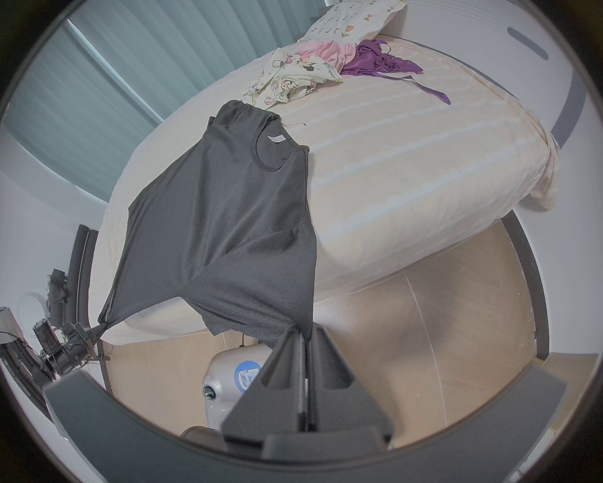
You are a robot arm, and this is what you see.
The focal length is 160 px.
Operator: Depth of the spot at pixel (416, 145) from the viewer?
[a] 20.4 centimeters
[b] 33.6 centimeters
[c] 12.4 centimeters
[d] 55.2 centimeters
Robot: a
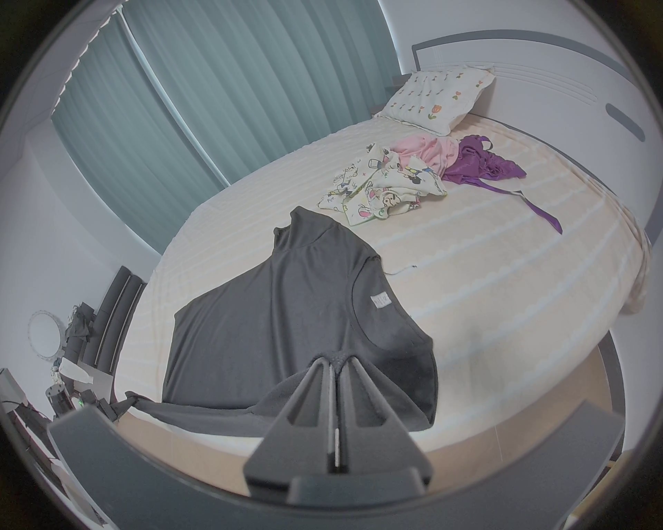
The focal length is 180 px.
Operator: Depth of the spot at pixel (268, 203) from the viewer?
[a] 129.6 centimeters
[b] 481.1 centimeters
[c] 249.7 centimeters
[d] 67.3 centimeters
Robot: d
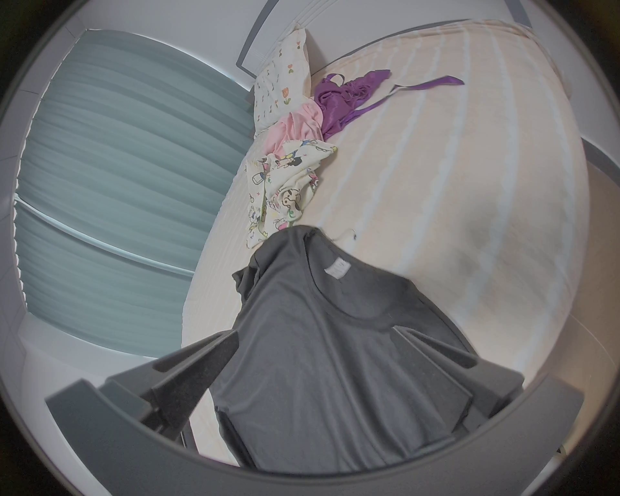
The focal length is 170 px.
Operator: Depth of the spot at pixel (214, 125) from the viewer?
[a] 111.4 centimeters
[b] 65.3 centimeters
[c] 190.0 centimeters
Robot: a
